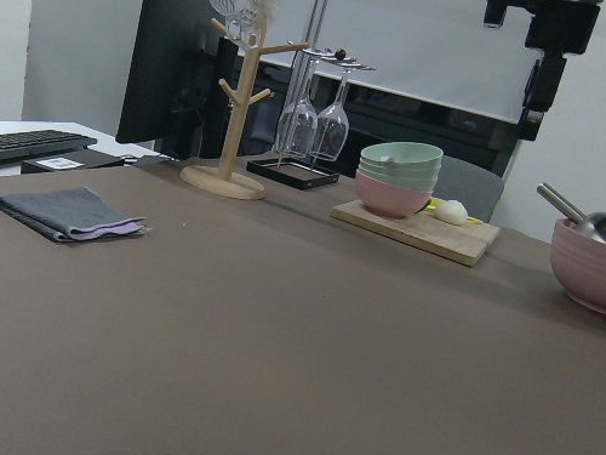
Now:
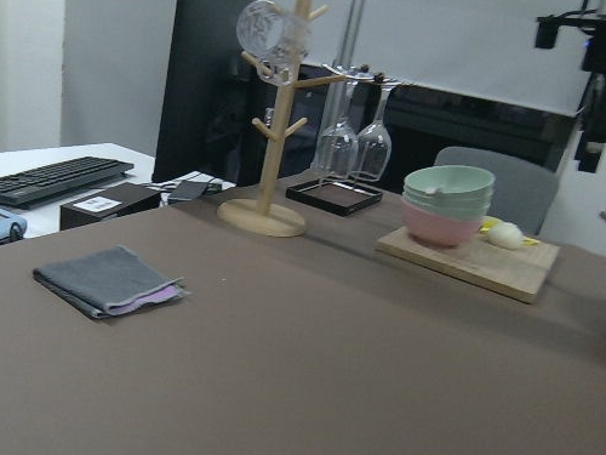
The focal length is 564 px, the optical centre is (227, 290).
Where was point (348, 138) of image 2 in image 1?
[309, 116]
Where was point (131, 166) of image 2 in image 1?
[94, 141]
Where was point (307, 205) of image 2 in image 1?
[267, 178]
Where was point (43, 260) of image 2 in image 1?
[5, 191]
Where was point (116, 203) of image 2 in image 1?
[79, 164]
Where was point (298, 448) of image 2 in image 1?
[251, 349]
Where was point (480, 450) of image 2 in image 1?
[419, 365]
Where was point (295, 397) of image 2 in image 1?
[249, 314]
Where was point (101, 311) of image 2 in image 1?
[63, 233]
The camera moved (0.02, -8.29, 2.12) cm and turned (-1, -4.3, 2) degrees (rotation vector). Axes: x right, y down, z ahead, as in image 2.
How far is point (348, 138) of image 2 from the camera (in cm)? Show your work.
In image 1: (309, 116)
Lens distortion: small
With the camera's turn undone = (309, 116) rotated by (1, 4.3, -2) degrees = (347, 99)
Disparity in y = 99 − 138 = -39 px
Pixels from centre = 99 − 290 = -191 px
Depth = (focal length × move down − pixels from centre × move ahead) ÷ disparity = (564 × (-8.29) − (-191) × 2.12) ÷ (-39) = (-4675.56 − (-404.92)) ÷ (-39) = -4270.64 ÷ (-39) = 109.5 cm
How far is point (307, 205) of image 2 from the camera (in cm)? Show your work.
In image 1: (267, 178)
Lens distortion: small
With the camera's turn undone = (267, 178) rotated by (1, 4.3, -2) degrees = (306, 165)
Disparity in y = 165 − 205 = -40 px
Pixels from centre = 165 − 290 = -125 px
Depth = (focal length × move down − pixels from centre × move ahead) ÷ disparity = (564 × (-8.29) − (-125) × 2.12) ÷ (-40) = (-4675.56 − (-265)) ÷ (-40) = -4410.56 ÷ (-40) = 110.3 cm
